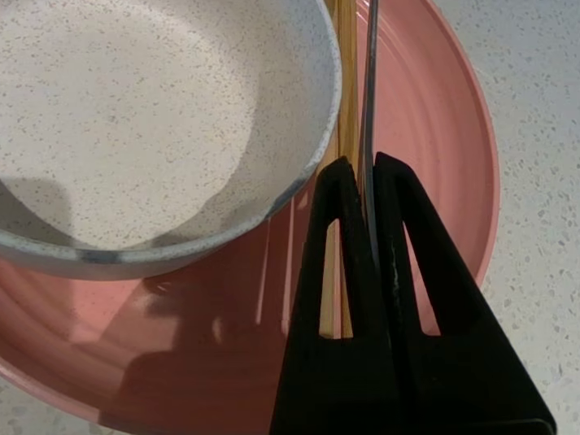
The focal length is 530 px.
Operator: Report the depth value at the cream bowl at x=76, y=83. Report lengths in centimeters. Answer in JSON.
Robot: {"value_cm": 16.7}
Operator: How much distance separates the camera from the pink plate at x=433, y=147? Report lengths in centimeters. Answer in JSON.
Robot: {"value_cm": 20.6}
Operator: camera-to-surface at x=521, y=201 minus camera-to-surface at x=280, y=246? Report lengths in centimeters. Answer in JSON.
Robot: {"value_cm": 5.8}
Operator: What is the distance between the camera and the surface at x=89, y=194? Report lengths in centimeters. Answer in JSON.
Robot: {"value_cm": 16.0}
